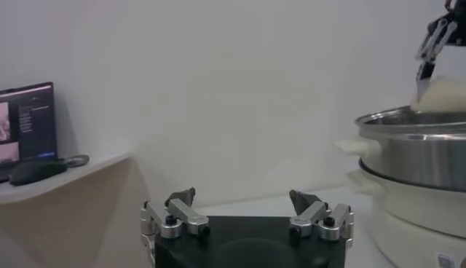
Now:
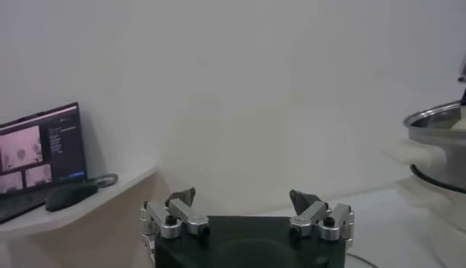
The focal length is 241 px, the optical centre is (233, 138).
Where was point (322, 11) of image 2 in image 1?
[298, 15]
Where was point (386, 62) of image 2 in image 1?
[352, 68]
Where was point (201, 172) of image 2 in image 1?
[174, 160]
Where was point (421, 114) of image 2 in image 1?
[372, 116]
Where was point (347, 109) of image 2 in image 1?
[315, 109]
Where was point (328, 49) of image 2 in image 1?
[301, 51]
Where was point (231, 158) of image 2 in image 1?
[204, 148]
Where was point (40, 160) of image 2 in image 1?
[7, 138]
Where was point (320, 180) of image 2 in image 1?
[286, 174]
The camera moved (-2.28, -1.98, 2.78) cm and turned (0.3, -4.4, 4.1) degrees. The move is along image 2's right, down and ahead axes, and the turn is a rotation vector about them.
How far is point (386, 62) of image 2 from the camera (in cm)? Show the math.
Same point in image 1: (352, 68)
Lens distortion: small
With the camera's turn undone = (352, 68) rotated by (-0.3, 4.4, -4.1) degrees = (370, 57)
Shift in x = 370 - 386 = -16 px
Pixels from centre = 370 - 233 = 137 px
Depth = (focal length · move right - pixels from centre · move ahead) / shift = (241 · (-2.28) - 137 · 2.78) / (-16) = (-549.48 - 380.86) / (-16) = -930.34 / (-16) = 58.1 cm
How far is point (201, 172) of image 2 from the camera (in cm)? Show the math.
Same point in image 1: (174, 160)
Lens distortion: small
With the camera's turn undone = (174, 160) rotated by (-0.3, 4.4, -4.1) degrees = (195, 164)
Shift in y = 164 - 172 = -8 px, too small to triangulate
Depth by eye ≈ 71.6 cm
